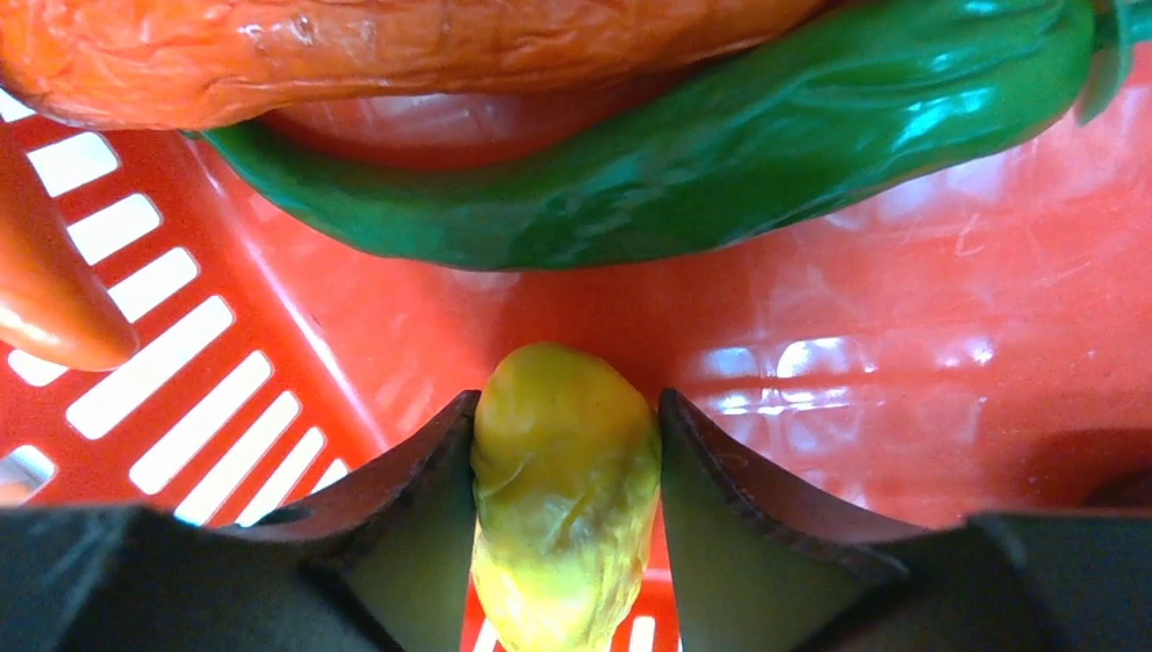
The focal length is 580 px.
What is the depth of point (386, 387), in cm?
16.9
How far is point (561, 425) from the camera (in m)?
0.118
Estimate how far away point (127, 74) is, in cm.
8.7
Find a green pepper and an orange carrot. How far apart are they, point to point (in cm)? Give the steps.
Green pepper: pixel (905, 87), depth: about 7.2 cm
Orange carrot: pixel (117, 64), depth: about 8.6 cm
Offset across the image: about 11.0 cm
Depth offset = 8.6 - 7.2 = 1.4 cm
Distance = sqrt(offset across the image^2 + depth offset^2) = sqrt(11.0^2 + 1.4^2) = 11.1 cm
